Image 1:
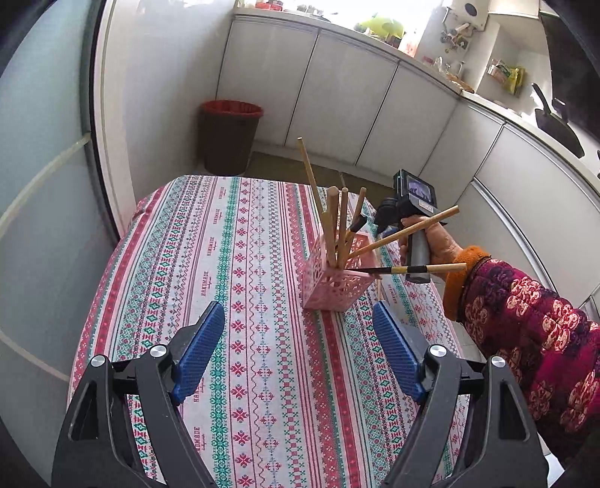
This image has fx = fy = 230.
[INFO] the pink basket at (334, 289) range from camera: 28 cm
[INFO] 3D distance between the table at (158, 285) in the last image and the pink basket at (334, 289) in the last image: 24 cm
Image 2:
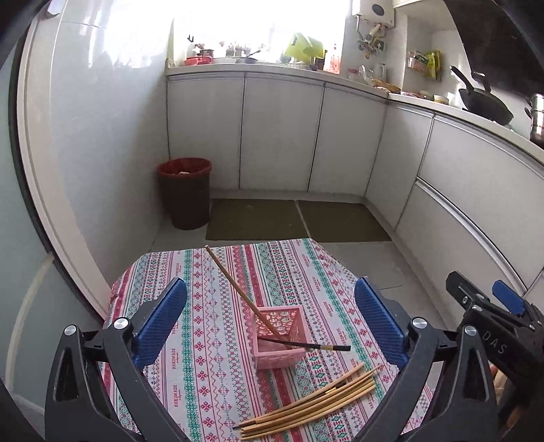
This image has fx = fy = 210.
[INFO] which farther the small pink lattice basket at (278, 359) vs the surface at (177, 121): The surface at (177, 121)
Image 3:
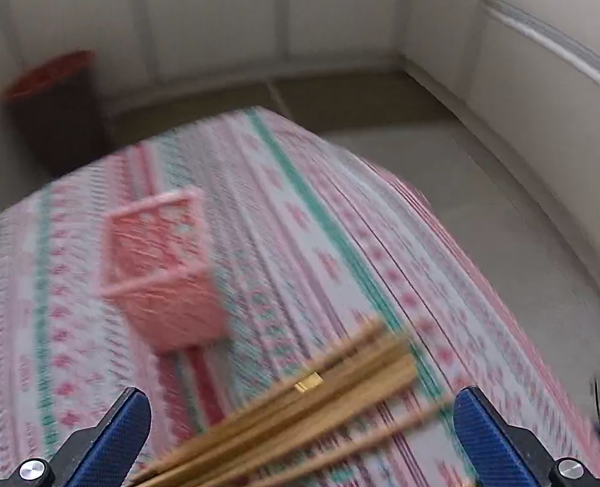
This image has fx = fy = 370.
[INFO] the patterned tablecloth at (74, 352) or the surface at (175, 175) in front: The patterned tablecloth at (74, 352)
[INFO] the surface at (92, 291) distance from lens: 33 cm
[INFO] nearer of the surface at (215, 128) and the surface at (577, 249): The surface at (215, 128)
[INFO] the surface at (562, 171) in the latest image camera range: 65 cm
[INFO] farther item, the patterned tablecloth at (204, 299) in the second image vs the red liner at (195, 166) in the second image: The red liner
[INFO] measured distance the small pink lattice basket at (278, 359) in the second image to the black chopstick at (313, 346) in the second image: 6 cm
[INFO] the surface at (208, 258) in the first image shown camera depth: 33 cm
